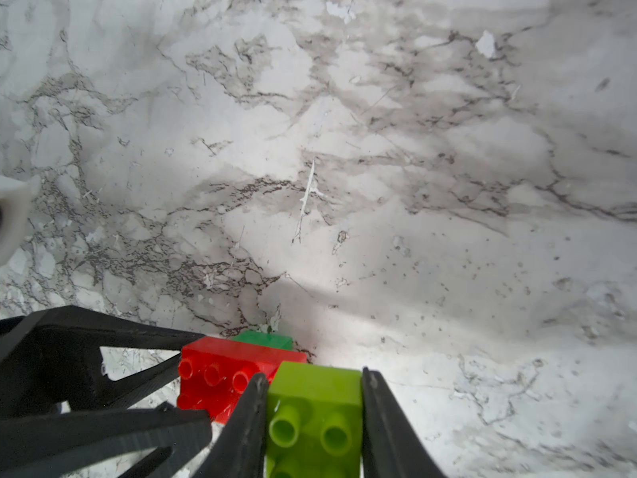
The camera is separated from the surface at (429, 120) by 5.7 inches.
The distance between the lens and the surface at (528, 421) is 5.0 inches.
distance from the surface at (92, 261) to the surface at (552, 214) is roughly 12.2 inches
The camera is separated from the surface at (157, 213) by 7.7 inches.
Between the surface at (552, 214) and the surface at (20, 60), the nearer to the camera turns out to be the surface at (552, 214).
As far as I can tell, the surface at (92, 261) is 8.4 inches from the camera.
The distance between the lens and the surface at (77, 154) is 8.8 inches.
The real-world distance between the surface at (528, 421) and the surface at (20, 60) is approximately 18.8 inches.
